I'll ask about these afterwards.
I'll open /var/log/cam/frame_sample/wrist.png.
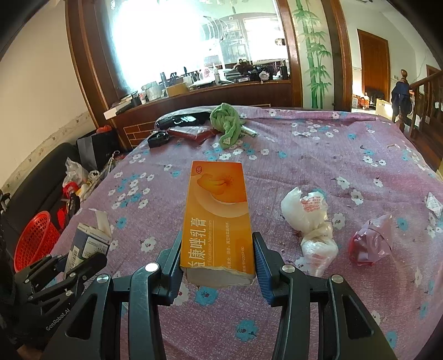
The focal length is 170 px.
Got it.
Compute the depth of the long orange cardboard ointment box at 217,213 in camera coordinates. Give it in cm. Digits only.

11.5

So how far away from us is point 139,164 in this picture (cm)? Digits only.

39.7

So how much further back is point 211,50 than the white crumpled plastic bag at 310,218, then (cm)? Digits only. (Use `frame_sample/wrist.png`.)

50.9

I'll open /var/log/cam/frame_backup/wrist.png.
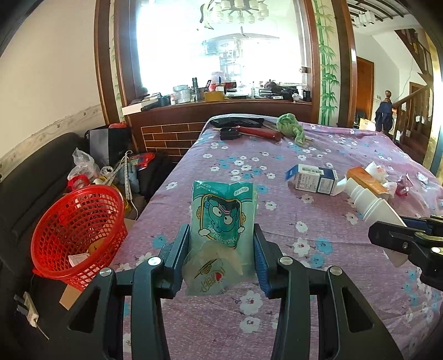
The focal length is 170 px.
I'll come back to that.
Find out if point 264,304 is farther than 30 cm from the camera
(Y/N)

N.

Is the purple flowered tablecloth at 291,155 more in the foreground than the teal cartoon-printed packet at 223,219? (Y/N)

N.

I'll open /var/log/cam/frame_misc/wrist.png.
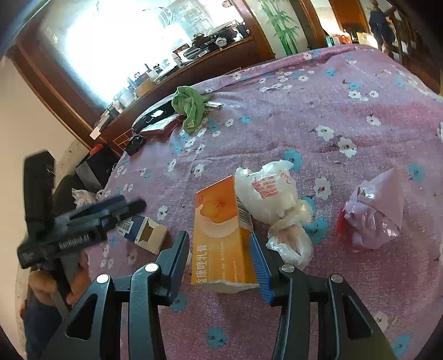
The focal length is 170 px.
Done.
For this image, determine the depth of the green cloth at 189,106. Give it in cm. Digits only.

32.9

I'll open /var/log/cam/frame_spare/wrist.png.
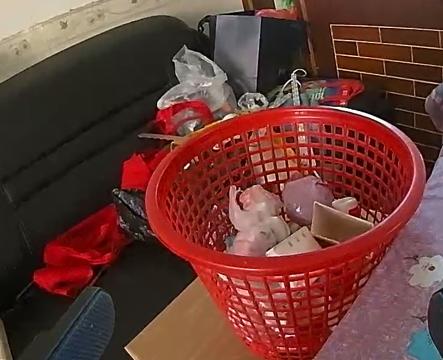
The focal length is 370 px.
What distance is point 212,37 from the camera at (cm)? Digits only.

114.4

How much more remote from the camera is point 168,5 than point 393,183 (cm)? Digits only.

110.4

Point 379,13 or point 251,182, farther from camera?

point 379,13

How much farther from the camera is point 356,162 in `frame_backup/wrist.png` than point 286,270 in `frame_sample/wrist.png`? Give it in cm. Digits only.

27.7

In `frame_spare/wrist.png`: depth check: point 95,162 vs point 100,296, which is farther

point 95,162

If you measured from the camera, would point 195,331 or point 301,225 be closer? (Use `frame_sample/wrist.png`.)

point 195,331

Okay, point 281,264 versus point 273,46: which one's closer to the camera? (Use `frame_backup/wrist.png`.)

point 281,264

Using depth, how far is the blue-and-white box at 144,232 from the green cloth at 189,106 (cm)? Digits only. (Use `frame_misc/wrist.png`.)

27.5

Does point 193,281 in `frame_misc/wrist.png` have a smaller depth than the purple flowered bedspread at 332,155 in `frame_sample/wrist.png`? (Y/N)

Y.

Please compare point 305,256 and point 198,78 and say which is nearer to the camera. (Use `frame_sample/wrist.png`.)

point 305,256

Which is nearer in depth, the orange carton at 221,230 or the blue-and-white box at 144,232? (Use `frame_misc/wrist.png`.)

orange carton

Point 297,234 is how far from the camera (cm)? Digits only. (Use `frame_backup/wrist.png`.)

20.2

